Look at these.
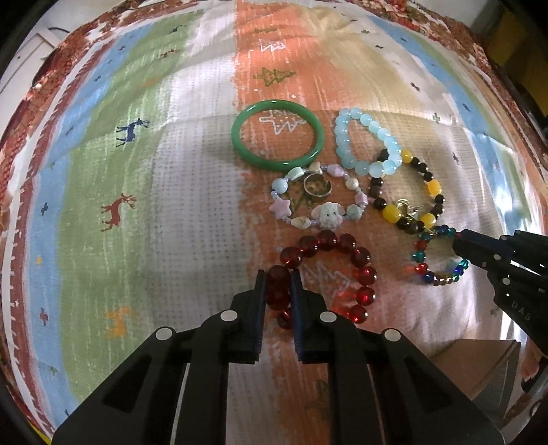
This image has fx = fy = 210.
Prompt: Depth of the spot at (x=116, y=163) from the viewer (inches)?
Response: The spot at (x=116, y=163) is at a depth of 5 inches.

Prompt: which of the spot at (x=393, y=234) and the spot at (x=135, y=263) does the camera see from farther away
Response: Of the spot at (x=393, y=234) and the spot at (x=135, y=263), the one sitting further away is the spot at (x=393, y=234).

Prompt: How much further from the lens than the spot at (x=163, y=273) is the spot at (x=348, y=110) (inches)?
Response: The spot at (x=348, y=110) sits deeper in the scene than the spot at (x=163, y=273), by 2 inches.

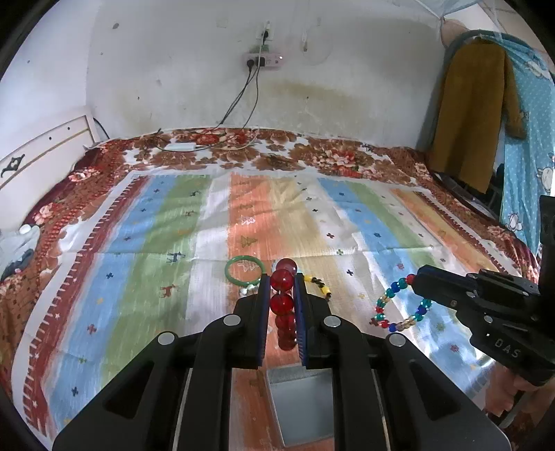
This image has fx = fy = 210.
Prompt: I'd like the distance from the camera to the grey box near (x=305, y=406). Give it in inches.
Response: Looking through the camera, the grey box near (x=305, y=406) is about 8 inches away.

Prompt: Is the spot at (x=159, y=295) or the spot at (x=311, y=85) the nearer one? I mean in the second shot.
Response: Looking at the spot at (x=159, y=295) and the spot at (x=311, y=85), what sits nearer the lens is the spot at (x=159, y=295).

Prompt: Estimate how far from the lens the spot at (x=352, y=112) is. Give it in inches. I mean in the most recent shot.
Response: The distance from the camera to the spot at (x=352, y=112) is 40 inches.

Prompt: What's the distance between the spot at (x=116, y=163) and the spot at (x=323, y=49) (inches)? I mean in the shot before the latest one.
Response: The spot at (x=116, y=163) and the spot at (x=323, y=49) are 11 inches apart.

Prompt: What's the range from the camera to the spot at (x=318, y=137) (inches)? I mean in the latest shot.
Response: Seen from the camera, the spot at (x=318, y=137) lies at a depth of 41 inches.

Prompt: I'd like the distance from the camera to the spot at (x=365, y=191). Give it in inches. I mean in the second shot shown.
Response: The z-distance from the camera to the spot at (x=365, y=191) is 30 inches.

